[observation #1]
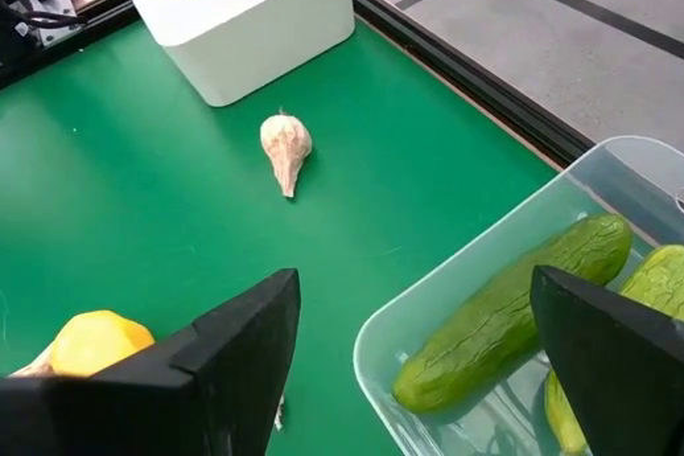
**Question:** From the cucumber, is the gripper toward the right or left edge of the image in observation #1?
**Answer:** left

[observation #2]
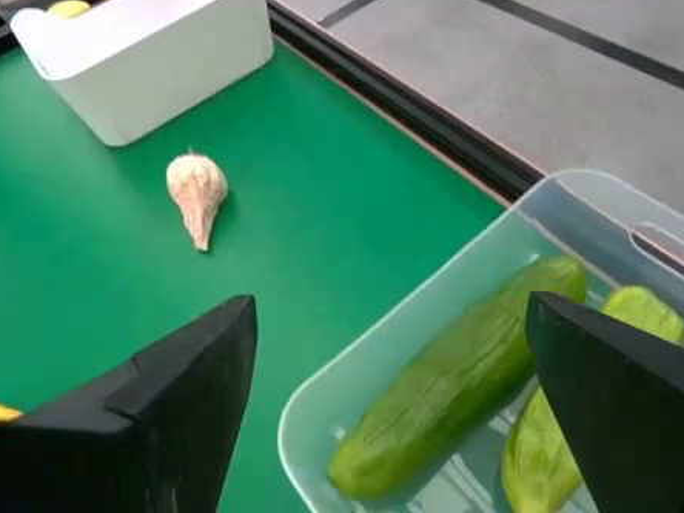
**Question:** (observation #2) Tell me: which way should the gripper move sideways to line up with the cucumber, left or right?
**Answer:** right

